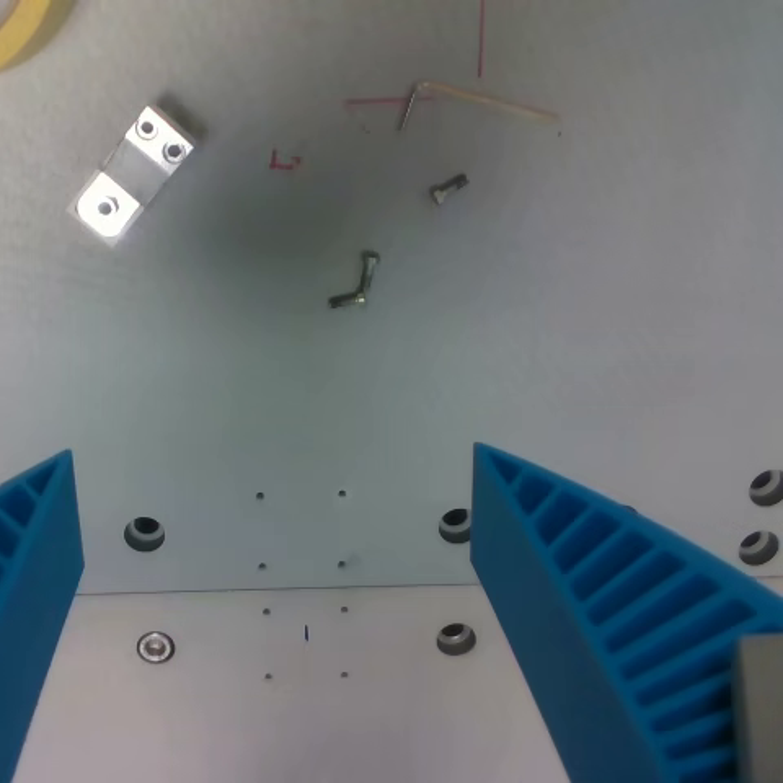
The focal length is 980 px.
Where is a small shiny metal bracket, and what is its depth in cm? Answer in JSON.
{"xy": [132, 173], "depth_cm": 28.4}
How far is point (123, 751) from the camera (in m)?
0.38
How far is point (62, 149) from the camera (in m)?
0.29
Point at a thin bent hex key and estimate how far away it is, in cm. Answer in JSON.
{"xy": [473, 97], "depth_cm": 28.4}
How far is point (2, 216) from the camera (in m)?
0.30
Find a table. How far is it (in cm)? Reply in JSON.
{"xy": [229, 392], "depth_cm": 32.2}
